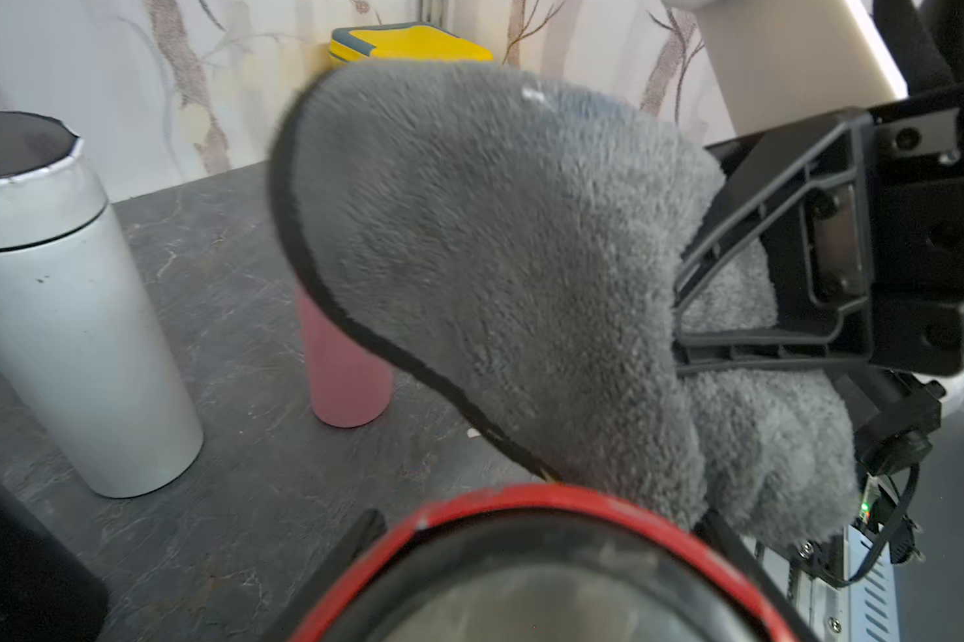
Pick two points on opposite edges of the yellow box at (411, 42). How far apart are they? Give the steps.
Physical size ~ 21.9 cm
Opposite edges: (328, 45), (469, 41)
Size in the image = sqrt((469 - 328)**2 + (45 - 41)**2) = 141 px
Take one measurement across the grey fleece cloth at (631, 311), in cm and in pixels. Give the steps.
Physical size ~ 15.7 cm
Opposite edges: (290, 111), (850, 439)
Size in the image = sqrt((850 - 290)**2 + (439 - 111)**2) = 649 px
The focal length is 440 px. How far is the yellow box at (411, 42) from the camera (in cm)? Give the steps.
Depth = focal length * physical size / size in the image = 440 * 21.9 / 141 = 68.3 cm
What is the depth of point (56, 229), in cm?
18.6
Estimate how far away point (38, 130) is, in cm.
19.2
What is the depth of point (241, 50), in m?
0.563
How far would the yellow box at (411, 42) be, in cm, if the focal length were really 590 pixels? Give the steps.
Depth = focal length * physical size / size in the image = 590 * 21.9 / 141 = 91.6 cm
